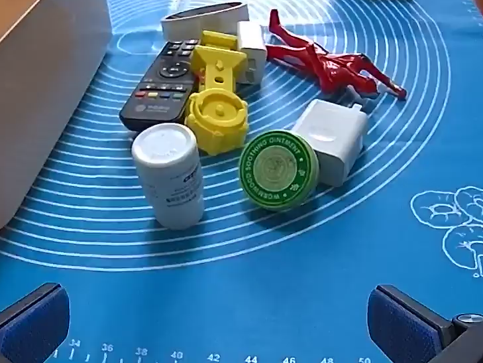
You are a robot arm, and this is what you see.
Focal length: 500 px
Someone sees this photo reflected in a mirror. Which half, right or left, should they look at to find the small white bottle located at x=167, y=148?
=> right
Hooking the small white bottle located at x=167, y=148 and towing it rightward across the picture would take it which way, toward the centre or away from the centre?
=> toward the centre
If you covered the half of the photo that does show the remote control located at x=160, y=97, which half would stay visible, left or right?
=> right
Is the remote control closer to the image's left edge than to its right edge?
=> yes
